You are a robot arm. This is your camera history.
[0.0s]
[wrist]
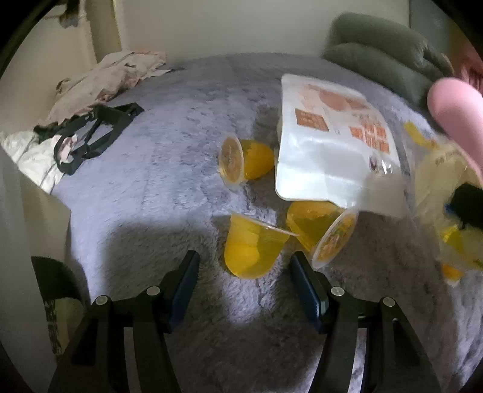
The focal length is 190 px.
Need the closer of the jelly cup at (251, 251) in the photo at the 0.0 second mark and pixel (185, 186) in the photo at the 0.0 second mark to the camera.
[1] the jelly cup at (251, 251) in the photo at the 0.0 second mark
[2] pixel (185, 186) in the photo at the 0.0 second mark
[1] the jelly cup at (251, 251) in the photo at the 0.0 second mark
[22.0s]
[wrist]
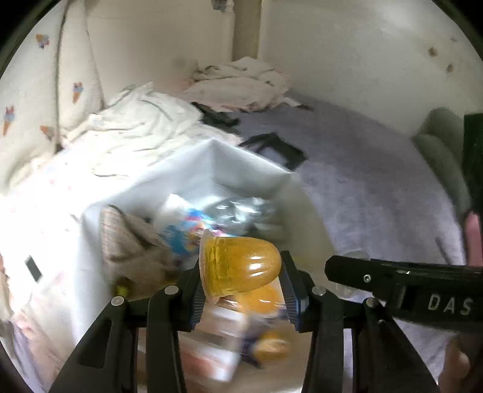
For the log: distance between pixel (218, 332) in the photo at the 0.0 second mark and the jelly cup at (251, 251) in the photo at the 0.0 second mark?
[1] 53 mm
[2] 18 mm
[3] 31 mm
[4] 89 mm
[1] 53 mm
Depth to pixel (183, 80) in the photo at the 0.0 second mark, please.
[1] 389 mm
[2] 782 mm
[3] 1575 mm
[1] 389 mm
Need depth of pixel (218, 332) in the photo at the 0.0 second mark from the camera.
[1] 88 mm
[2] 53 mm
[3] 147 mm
[1] 88 mm
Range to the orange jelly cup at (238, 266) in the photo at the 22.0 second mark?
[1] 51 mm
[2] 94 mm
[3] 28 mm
[2] 94 mm
